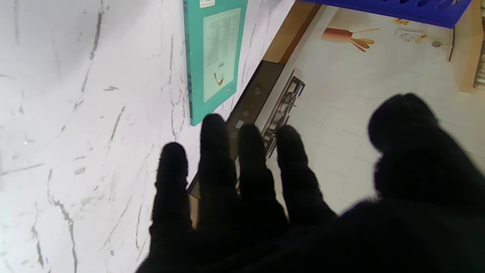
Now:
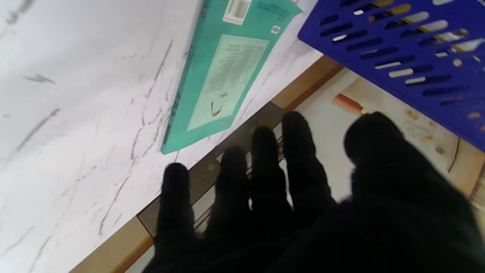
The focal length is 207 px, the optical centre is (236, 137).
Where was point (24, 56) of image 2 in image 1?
[101, 76]
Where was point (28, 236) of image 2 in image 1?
[130, 203]
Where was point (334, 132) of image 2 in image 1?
[331, 67]
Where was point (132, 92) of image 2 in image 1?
[159, 82]
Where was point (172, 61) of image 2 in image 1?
[176, 50]
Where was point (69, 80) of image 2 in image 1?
[124, 85]
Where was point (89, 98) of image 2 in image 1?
[137, 94]
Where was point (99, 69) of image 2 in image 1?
[137, 72]
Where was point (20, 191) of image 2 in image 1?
[119, 169]
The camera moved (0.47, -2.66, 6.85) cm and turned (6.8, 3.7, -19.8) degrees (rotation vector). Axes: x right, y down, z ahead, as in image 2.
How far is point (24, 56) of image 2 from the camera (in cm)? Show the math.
Same point in image 1: (101, 76)
Lens distortion: too large to triangulate
Depth by eye ≈ 10.2 cm
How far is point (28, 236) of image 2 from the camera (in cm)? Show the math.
Same point in image 1: (130, 203)
Lens distortion: too large to triangulate
Depth by eye ≈ 17.8 cm
